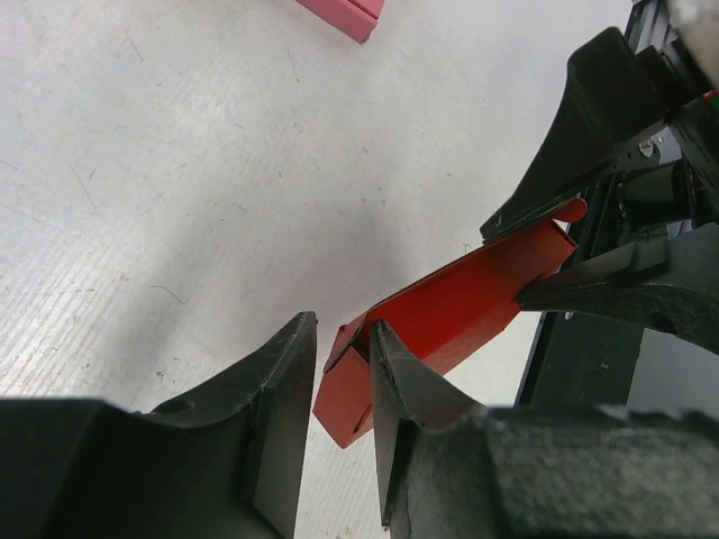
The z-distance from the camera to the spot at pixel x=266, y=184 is 28.9 centimeters.
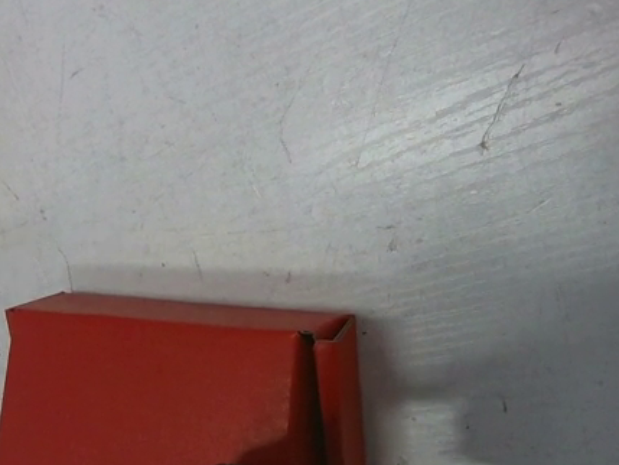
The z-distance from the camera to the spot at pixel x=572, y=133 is 12.3 centimeters.
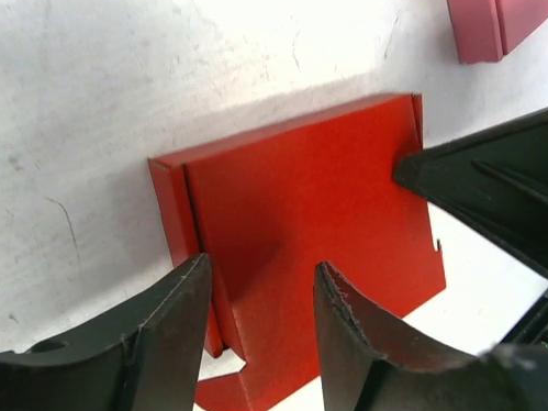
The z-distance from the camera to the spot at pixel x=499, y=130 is 16.0 centimeters.
